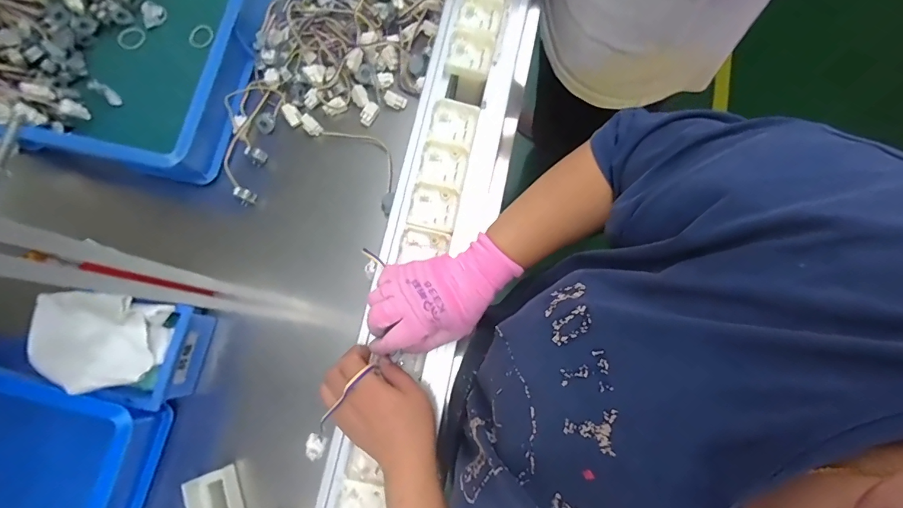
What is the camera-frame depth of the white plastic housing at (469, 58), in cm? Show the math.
Edge pixels: (448, 49), (493, 58)
Actual size across the view ≈ 5.2 cm
Size in pixels = √((493 - 448)² + (58 - 49)²) = 46 px
Focal length ≈ 420 px
Distance = focal length × actual size / size in pixels = 420 × 5.2 / 46 = 47.5 cm
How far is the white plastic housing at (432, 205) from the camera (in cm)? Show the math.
Edge pixels: (410, 203), (456, 213)
Actual size across the view ≈ 5.1 cm
Size in pixels = √((456 - 410)² + (213 - 203)²) = 47 px
Distance = focal length × actual size / size in pixels = 420 × 5.1 / 47 = 45.6 cm
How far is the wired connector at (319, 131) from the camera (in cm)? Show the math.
Edge pixels: (302, 115), (390, 208)
Actual size across the view ≈ 18.8 cm
Size in pixels = √((390 - 302)² + (208 - 115)²) = 128 px
Distance = focal length × actual size / size in pixels = 420 × 18.8 / 128 = 61.7 cm
